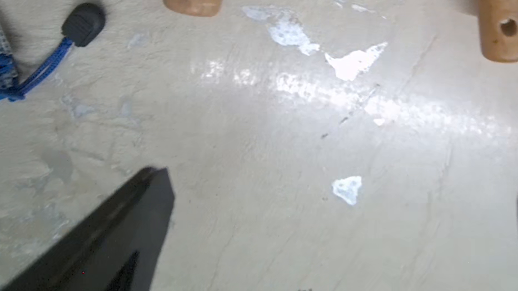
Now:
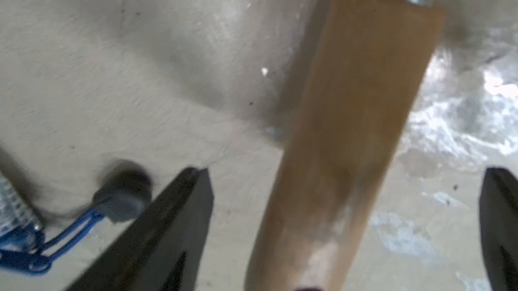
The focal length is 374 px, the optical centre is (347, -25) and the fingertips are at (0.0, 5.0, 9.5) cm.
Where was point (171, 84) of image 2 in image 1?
out of view
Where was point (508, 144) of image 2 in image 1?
out of view
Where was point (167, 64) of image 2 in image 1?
out of view
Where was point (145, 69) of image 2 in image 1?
out of view
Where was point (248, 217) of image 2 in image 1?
[175, 33]
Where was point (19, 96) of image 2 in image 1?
out of view
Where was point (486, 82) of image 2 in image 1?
out of view
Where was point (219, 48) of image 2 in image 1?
out of view
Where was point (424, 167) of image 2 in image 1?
out of view
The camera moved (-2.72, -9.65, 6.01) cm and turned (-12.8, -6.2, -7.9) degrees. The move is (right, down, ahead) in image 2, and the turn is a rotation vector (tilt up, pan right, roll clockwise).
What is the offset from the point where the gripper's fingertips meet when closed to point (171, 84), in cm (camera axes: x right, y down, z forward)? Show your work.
Same point in image 1: out of view, so can't triangulate
Estimated depth ≈ 9.6 cm
Right of the camera ≈ -4.5 cm
Down from the camera ≈ 2.6 cm
From the fingertips = (right, down, depth) - fingertips = (-4.5, 2.6, 9.6) - (0.0, 5.0, 9.5) = (-4.5, -2.4, 0.1) cm
If I closed now, would that point be between the fingertips? no
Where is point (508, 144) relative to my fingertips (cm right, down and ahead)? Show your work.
Same point in image 1: out of view, so can't triangulate
Estimated depth ≈ 9.9 cm
Right of the camera ≈ 4.3 cm
Down from the camera ≈ 4.2 cm
From the fingertips = (right, down, depth) - fingertips = (4.3, 4.2, 9.9) - (0.0, 5.0, 9.5) = (4.3, -0.8, 0.4) cm
If I closed now, would that point be between the fingertips? maybe
